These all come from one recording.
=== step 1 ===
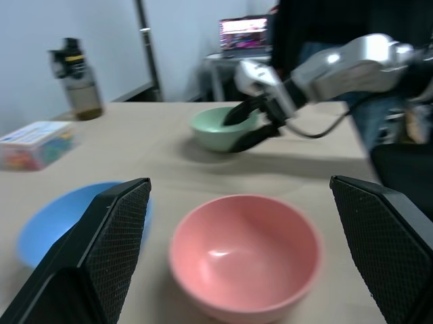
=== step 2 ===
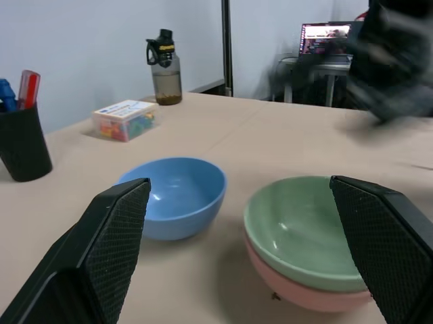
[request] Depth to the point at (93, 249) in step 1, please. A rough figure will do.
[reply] 2 inches.
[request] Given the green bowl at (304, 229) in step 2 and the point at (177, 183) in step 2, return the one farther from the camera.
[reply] The point at (177, 183) in step 2.
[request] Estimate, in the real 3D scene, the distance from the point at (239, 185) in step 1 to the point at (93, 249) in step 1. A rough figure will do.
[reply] 14 inches.
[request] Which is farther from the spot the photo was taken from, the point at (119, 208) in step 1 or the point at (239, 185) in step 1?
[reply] The point at (239, 185) in step 1.
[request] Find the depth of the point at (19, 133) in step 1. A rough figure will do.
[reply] 23 inches.
